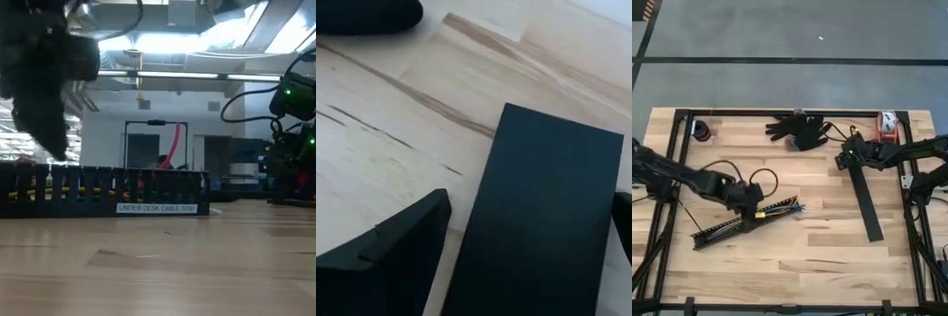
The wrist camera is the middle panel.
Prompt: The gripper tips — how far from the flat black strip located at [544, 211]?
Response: 15 mm

